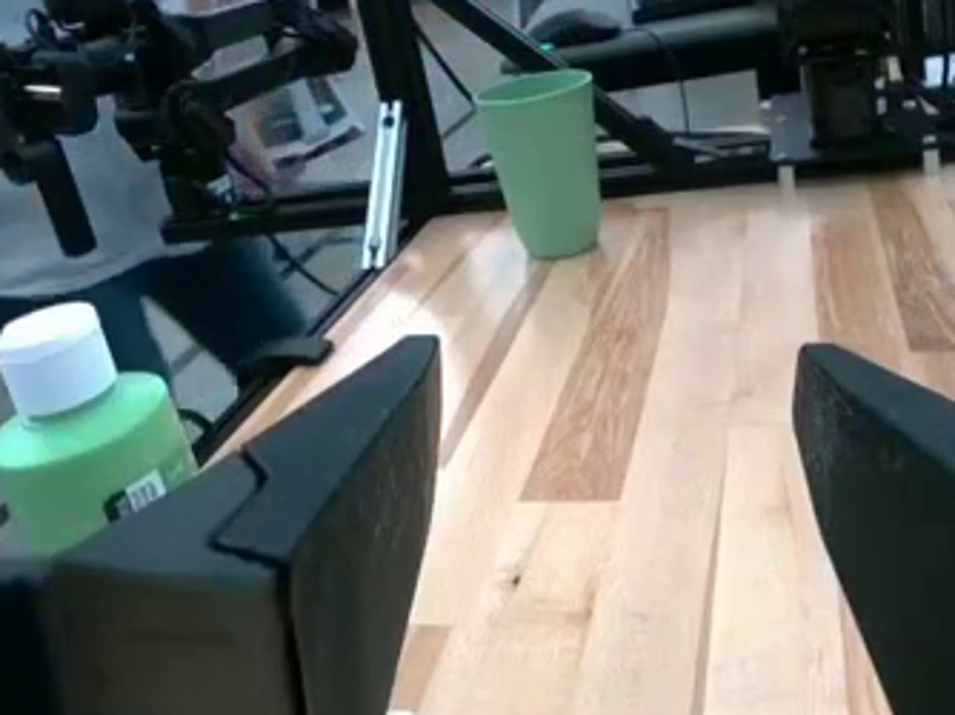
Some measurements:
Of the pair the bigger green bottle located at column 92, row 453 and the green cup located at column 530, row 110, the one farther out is the green cup.
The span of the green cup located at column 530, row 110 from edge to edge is 2.8 in.
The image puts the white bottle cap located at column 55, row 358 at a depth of 9.7 in.
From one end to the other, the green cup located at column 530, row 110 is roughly 5.4 in.
